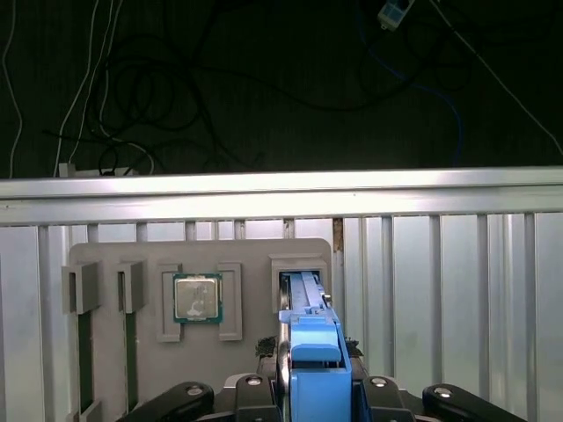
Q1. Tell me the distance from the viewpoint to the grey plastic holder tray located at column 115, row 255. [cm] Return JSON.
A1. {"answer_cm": 27.0}

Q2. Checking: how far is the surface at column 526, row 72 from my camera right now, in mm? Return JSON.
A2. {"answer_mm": 1116}

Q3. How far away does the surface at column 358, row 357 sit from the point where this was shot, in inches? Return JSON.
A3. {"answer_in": 5.2}

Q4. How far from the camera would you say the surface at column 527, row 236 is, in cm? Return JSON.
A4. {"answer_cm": 28.7}

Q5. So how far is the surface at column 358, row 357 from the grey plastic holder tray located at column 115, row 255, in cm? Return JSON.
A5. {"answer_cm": 21.2}

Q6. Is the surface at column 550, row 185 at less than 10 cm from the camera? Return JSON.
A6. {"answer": false}

